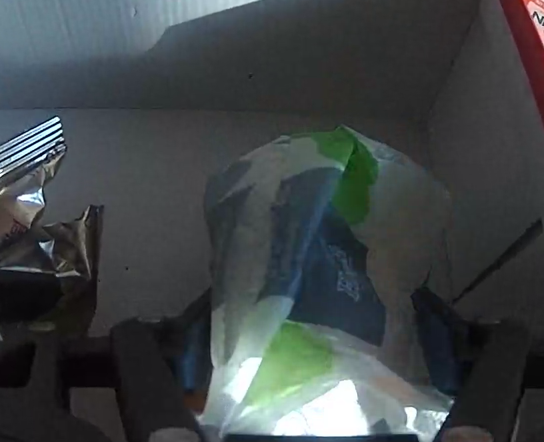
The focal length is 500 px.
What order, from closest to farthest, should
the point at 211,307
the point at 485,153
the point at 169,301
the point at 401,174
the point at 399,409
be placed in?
the point at 399,409, the point at 211,307, the point at 401,174, the point at 485,153, the point at 169,301

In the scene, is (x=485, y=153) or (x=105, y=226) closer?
(x=485, y=153)

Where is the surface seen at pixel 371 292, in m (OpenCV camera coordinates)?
(0.022, 0.016, 0.111)

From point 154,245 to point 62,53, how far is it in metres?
0.099

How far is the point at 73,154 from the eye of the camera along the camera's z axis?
0.231 meters

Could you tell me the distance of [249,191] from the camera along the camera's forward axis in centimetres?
13.4

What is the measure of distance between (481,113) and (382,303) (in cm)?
10.9

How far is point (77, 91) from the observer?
9.15 inches

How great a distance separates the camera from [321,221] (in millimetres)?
116

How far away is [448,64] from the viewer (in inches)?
8.28

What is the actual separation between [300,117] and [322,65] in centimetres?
3.6

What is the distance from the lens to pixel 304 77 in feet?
0.736

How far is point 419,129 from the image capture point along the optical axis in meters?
0.245

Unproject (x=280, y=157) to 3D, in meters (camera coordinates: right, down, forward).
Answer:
(0.002, -0.018, 0.138)

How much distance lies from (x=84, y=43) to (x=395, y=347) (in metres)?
0.185

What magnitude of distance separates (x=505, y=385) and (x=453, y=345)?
27 millimetres

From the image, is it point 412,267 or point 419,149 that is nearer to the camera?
point 412,267

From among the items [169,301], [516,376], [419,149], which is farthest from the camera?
[419,149]

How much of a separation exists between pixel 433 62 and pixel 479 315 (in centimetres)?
11.4

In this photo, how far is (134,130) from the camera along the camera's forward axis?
23.9 cm

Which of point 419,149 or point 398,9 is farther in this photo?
point 419,149

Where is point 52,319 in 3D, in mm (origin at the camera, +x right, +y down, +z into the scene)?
(-73, 33, 152)

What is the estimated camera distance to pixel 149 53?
8.34 inches
